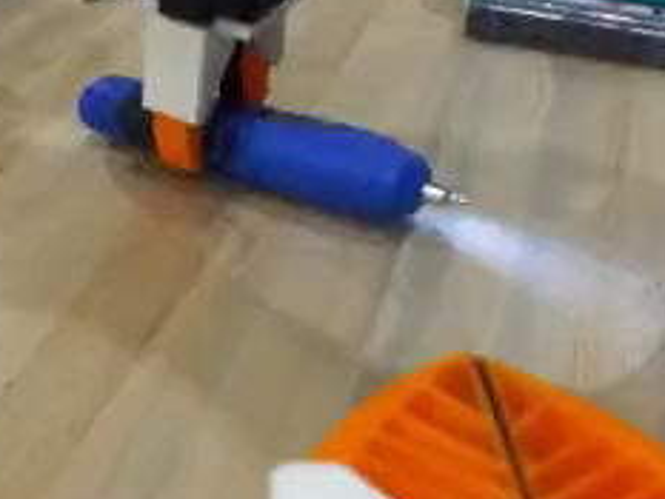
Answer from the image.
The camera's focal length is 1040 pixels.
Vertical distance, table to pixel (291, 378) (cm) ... 0.0
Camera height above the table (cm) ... 28.4
